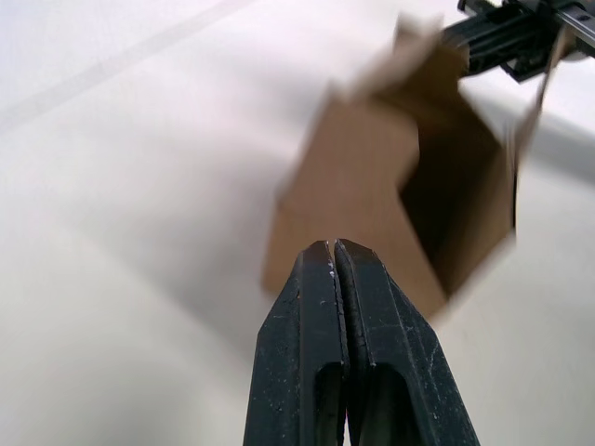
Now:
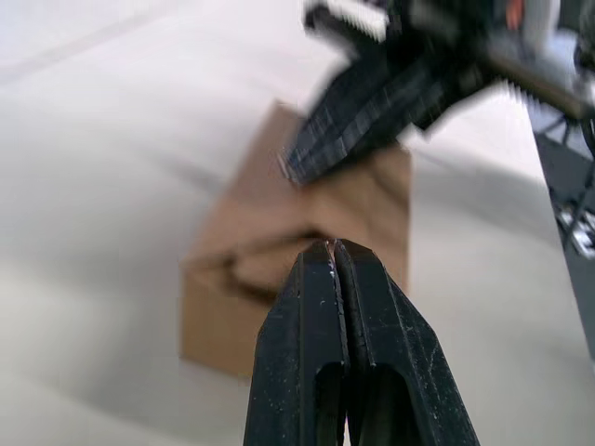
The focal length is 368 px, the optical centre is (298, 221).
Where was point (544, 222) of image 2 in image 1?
out of view
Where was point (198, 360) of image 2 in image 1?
hidden
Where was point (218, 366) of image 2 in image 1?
hidden
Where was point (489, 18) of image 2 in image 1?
moved
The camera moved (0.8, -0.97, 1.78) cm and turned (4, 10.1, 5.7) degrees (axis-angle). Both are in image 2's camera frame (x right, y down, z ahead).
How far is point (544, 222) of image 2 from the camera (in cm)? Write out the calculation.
In image 1: out of view, so can't triangulate
Depth ≈ 29.4 cm
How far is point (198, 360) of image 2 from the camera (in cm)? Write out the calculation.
In image 1: hidden, so can't triangulate
Depth ≈ 12.8 cm
